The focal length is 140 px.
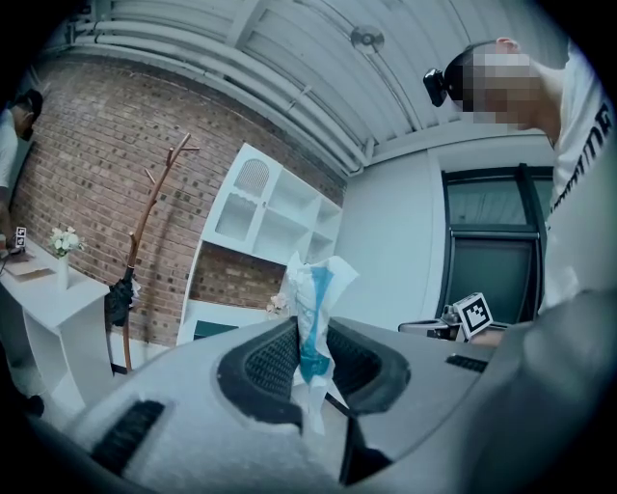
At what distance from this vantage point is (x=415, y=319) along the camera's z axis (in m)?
0.866

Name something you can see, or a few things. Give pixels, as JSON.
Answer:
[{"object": "crumpled wrapper", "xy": [313, 288]}]

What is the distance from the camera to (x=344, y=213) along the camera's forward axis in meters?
1.713

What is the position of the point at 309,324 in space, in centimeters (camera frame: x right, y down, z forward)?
(0.1, 5.3, 9.2)

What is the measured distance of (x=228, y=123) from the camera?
0.927 m

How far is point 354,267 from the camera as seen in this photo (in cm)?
139.0

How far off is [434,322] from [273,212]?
967 millimetres

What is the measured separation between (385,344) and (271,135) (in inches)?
64.41

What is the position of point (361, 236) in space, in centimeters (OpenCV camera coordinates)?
(54.7, -10.1, 144.8)

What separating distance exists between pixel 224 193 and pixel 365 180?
1.558 metres

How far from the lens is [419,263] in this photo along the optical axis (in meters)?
0.967

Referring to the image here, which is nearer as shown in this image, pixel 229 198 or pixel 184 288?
pixel 229 198

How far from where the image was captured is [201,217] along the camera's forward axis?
906 mm

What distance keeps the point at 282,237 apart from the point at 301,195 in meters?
0.406

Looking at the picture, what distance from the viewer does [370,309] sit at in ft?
3.736

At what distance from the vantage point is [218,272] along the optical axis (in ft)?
3.266

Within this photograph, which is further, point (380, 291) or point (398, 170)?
point (398, 170)

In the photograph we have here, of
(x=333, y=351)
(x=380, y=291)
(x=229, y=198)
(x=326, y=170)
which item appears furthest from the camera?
(x=326, y=170)
